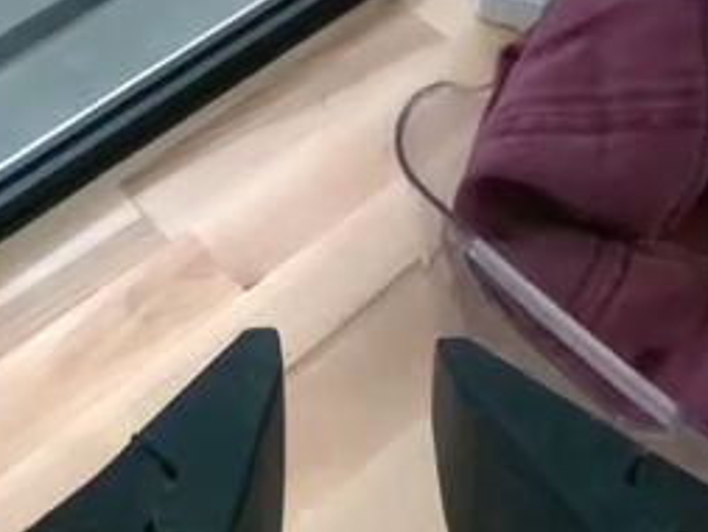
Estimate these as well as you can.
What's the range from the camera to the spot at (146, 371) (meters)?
roughly 0.363 m
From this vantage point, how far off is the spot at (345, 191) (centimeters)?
roughly 40.3 cm
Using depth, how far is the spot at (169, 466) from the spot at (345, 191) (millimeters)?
roughly 335 mm
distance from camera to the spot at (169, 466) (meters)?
roughly 0.072 m
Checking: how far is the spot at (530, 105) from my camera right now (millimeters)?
roughly 280 mm
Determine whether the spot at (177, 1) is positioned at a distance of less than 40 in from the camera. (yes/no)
no
